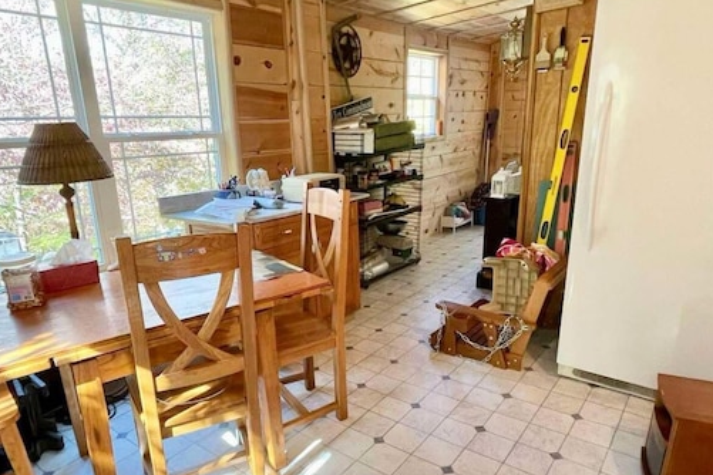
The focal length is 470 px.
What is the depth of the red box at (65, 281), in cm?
188.8
